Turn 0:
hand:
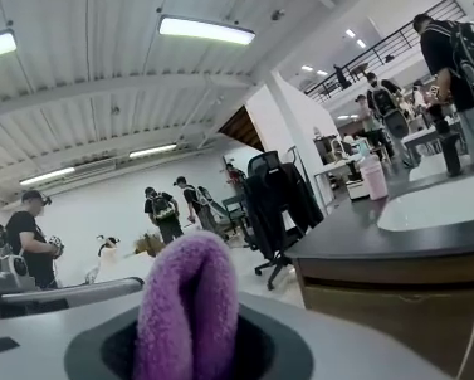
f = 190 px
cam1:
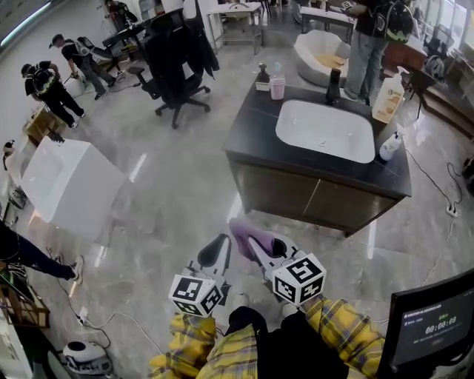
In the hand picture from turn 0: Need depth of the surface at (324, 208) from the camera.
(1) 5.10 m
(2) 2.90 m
2
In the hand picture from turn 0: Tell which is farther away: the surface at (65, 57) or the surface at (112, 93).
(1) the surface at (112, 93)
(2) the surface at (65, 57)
1
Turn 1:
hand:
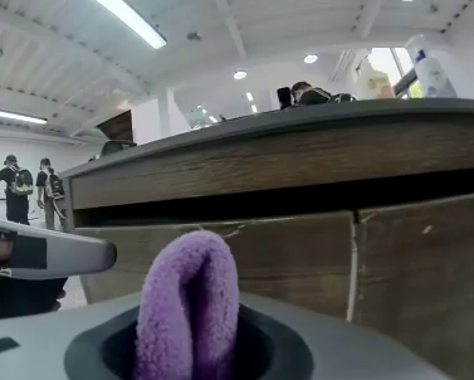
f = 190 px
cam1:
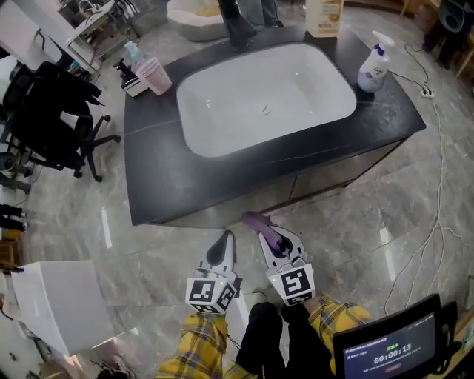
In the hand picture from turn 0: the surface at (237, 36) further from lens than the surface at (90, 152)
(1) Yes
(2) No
2
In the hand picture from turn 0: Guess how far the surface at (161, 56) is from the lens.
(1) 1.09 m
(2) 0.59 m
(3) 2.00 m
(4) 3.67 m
3
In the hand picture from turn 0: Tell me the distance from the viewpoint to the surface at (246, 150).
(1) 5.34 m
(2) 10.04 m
1
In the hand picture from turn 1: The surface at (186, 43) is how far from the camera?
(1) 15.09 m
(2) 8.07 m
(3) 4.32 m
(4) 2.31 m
4
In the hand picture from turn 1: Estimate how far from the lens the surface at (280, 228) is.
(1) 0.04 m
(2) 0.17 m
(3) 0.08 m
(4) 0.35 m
2
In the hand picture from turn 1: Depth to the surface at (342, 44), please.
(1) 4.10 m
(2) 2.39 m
2
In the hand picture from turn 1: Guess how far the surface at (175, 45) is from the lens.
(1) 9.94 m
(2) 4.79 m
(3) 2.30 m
3
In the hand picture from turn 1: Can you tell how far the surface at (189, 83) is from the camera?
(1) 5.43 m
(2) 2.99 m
2
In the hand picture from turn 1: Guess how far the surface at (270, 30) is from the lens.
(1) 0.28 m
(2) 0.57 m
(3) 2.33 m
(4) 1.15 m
3
